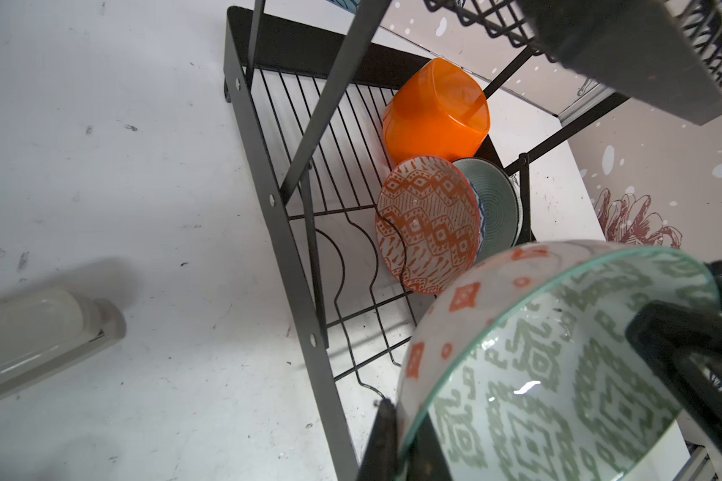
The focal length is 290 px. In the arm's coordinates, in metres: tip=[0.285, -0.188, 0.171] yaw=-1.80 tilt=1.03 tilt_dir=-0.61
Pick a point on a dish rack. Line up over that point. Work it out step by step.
Dish rack: at (270, 210)
Going straight down, the gripper lands at: (286, 404)
Offset right in the picture ≈ -0.041 m
Offset up in the picture ≈ 0.122 m
Picture right, in the arm's axes = (cos(yaw), sin(yaw)) = (cos(-1.80), sin(-1.80)) = (-0.227, -0.974)
Picture up, in the arm's axes = (-sin(yaw), cos(yaw)) = (0.974, -0.227)
Move = offset right × picture right + offset up × picture up = -0.041 × (-0.227, -0.974) + 0.122 × (0.974, -0.227) = (0.128, 0.012) m
Target = tip + move = (0.285, -0.188) + (0.128, 0.012) = (0.413, -0.176) m
Distance to move = √(0.128² + 0.012²) = 0.129 m
Lined up already (within 0.02 m)? 0.129 ≥ 0.02, so no
